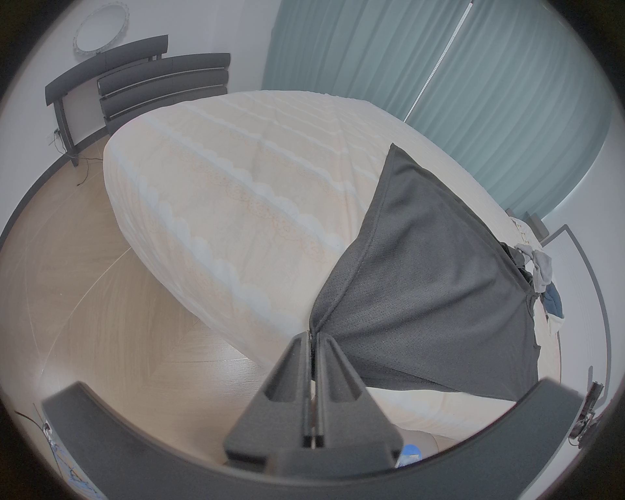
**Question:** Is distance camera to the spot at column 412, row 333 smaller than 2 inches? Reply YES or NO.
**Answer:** NO.

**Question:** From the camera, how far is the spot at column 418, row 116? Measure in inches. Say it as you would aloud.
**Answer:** Forty-one inches.

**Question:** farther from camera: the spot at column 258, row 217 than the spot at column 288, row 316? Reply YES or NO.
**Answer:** YES.

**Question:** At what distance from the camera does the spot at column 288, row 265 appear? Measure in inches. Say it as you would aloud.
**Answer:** Five inches.

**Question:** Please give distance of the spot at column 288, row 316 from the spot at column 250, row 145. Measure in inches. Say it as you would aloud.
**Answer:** Eight inches.

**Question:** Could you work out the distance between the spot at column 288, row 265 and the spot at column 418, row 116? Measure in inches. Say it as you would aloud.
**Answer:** Sixty-eight inches.

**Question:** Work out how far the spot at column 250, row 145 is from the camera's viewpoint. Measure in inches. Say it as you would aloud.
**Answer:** Seven inches.

